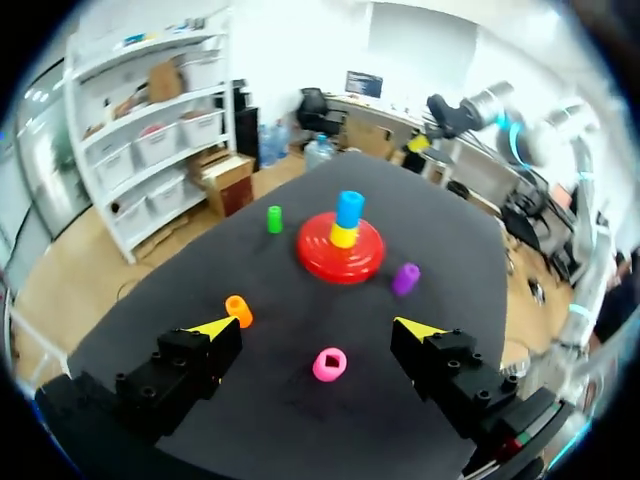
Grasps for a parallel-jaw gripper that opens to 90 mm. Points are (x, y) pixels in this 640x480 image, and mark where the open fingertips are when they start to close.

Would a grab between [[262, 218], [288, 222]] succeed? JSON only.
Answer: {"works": true}

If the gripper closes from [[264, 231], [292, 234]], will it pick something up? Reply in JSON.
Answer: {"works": false, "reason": "misses"}

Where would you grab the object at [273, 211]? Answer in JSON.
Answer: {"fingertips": [[264, 222], [285, 220]]}

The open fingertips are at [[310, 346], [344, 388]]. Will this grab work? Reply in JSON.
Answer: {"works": true}

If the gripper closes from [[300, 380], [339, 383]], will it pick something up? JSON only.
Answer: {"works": false, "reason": "slips"}

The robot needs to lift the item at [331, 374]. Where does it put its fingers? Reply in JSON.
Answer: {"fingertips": [[310, 356], [346, 378]]}

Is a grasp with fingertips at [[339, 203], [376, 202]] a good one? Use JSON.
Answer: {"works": false, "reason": "finger_hits_object"}

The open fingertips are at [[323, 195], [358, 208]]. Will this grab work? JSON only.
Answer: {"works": false, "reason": "finger_hits_object"}

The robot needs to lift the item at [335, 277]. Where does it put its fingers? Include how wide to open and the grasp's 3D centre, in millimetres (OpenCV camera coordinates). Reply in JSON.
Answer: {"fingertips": [[330, 209], [365, 217]], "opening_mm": 62, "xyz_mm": [40, -52, 356]}

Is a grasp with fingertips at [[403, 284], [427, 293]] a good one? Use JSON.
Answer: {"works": false, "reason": "finger_hits_object"}

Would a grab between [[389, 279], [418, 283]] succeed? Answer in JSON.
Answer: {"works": true}

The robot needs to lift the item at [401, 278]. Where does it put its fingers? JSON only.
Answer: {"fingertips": [[392, 272], [416, 288]]}

